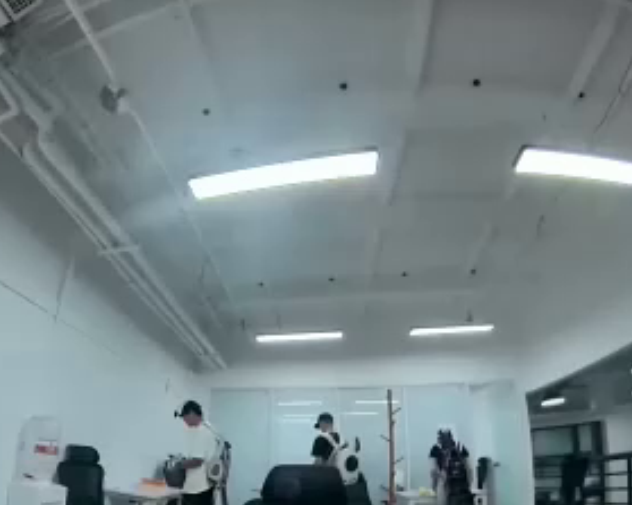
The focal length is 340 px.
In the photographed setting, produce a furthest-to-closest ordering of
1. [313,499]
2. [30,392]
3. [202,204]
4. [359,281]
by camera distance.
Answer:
[359,281], [202,204], [30,392], [313,499]

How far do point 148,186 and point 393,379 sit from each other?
4.540 metres

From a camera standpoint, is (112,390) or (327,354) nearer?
(112,390)

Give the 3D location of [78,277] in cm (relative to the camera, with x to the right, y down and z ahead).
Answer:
(-201.2, 12.2, 246.9)

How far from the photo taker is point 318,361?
5.553 metres

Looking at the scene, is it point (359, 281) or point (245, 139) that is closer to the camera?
point (245, 139)

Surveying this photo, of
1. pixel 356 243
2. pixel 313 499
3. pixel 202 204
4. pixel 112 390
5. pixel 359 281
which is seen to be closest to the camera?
pixel 313 499

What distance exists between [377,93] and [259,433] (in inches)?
184.22

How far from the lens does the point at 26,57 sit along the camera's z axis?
145.4 cm

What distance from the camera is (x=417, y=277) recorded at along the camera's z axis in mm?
5338

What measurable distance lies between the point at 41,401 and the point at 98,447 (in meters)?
0.862

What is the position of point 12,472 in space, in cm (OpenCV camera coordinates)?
(-183.5, 132.8, 123.6)

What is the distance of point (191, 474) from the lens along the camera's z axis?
8.213 feet

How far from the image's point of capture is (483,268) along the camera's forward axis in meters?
5.254

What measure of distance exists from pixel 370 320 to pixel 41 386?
5.107m

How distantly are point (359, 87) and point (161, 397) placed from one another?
12.904ft

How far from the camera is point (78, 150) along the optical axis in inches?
95.78

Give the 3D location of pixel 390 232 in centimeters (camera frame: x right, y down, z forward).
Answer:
(89.0, -25.1, 437.4)

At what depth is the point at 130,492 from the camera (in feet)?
7.183

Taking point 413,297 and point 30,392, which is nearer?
point 30,392

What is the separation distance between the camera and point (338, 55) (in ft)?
8.096

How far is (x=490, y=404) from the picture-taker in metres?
5.233

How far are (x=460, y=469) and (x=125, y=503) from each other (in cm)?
343.3
